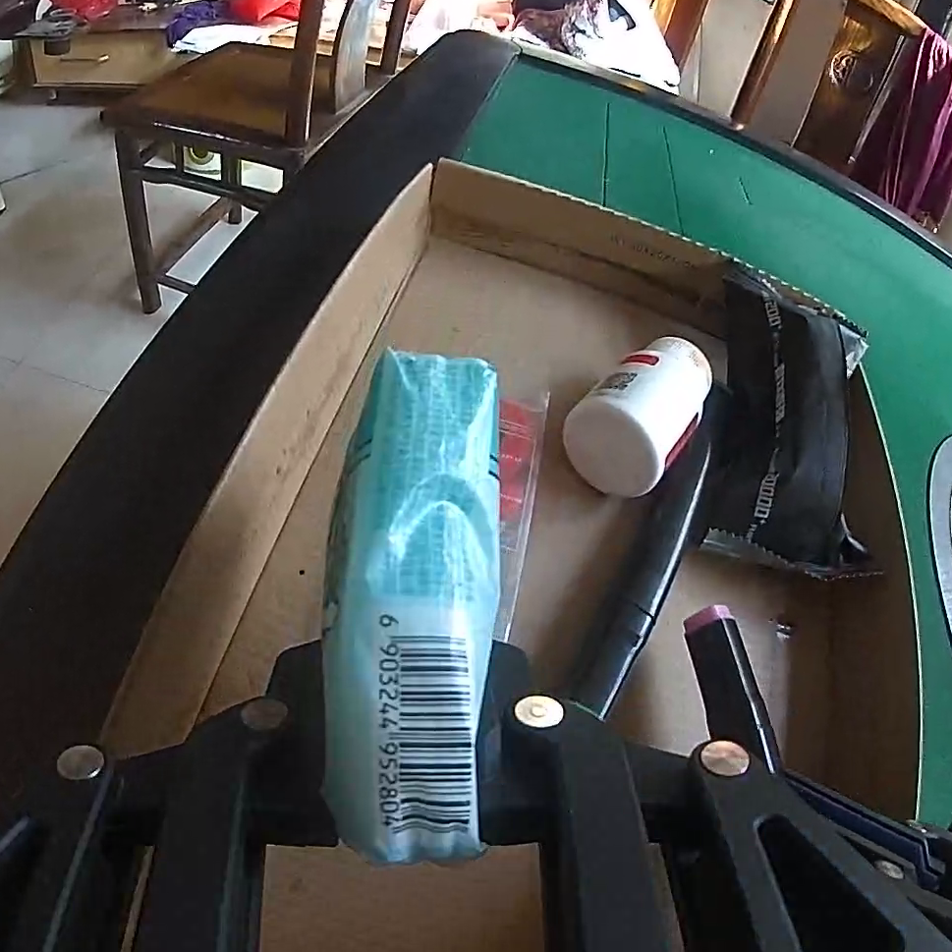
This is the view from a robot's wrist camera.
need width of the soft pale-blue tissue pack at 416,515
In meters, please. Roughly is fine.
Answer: That'd be about 0.02 meters.
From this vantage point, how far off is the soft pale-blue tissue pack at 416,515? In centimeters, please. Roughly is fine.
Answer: Approximately 8 centimeters.
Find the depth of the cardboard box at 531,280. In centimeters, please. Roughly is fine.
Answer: The cardboard box at 531,280 sits about 25 centimeters away.
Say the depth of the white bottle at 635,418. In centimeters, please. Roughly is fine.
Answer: Looks like 17 centimeters.
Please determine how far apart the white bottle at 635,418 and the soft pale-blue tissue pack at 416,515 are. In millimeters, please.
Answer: About 111 millimeters apart.
